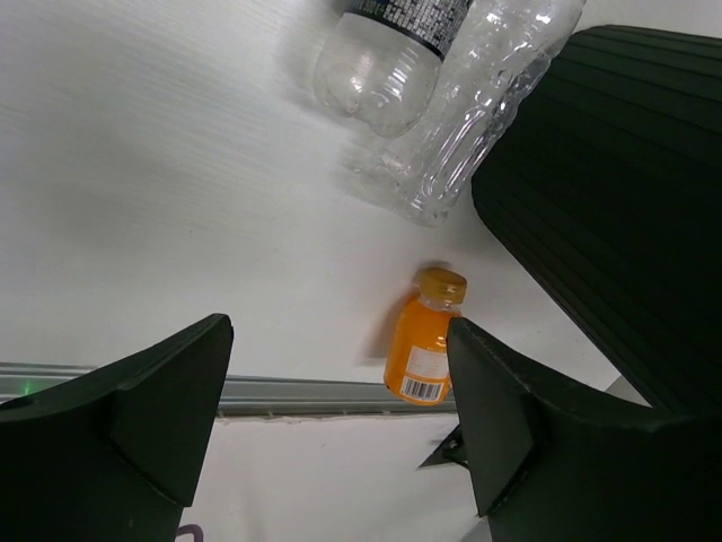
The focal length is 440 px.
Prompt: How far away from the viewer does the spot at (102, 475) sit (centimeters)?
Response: Looks like 7.5 cm.

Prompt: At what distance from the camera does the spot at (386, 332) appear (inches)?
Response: Maybe 17.2 in.

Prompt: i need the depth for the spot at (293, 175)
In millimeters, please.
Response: Estimated at 294 mm.

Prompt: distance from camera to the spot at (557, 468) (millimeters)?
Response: The camera is 69 mm from the spot at (557, 468).

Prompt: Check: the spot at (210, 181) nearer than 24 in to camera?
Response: yes

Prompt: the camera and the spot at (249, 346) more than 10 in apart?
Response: yes

